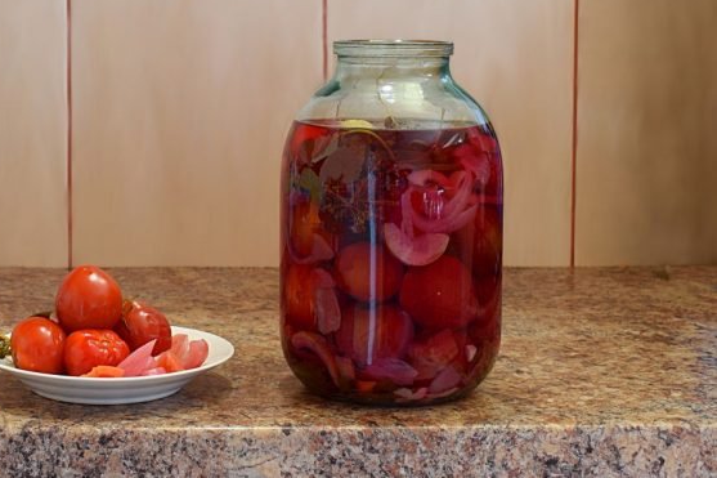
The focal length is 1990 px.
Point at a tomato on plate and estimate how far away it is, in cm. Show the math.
Pixel: (88, 299)
Opposite edges: (55, 312), (117, 287)
Size in pixels = √((117 - 55)² + (312 - 287)²) = 67 px
True size ≈ 4.6 cm
Distance from the camera = focal length × true size / size in pixels = 1990 × 4.6 / 67 = 136.6 cm
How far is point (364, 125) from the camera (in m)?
1.318
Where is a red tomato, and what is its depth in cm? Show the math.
Pixel: (439, 294)
Opposite edges: (403, 284), (476, 305)
Size in pixels = √((476 - 403)² + (305 - 284)²) = 76 px
True size ≈ 5.1 cm
Distance from the camera = focal length × true size / size in pixels = 1990 × 5.1 / 76 = 133.5 cm
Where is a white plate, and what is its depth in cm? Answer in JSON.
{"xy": [116, 385], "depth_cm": 133.3}
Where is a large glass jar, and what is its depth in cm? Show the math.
Pixel: (391, 229)
Opposite edges: (389, 402), (391, 41)
Size in pixels = √((391 - 389)² + (402 - 41)²) = 361 px
True size ≈ 24.1 cm
Distance from the camera = focal length × true size / size in pixels = 1990 × 24.1 / 361 = 132.9 cm
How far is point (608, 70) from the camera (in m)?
1.974
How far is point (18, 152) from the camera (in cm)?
196.4
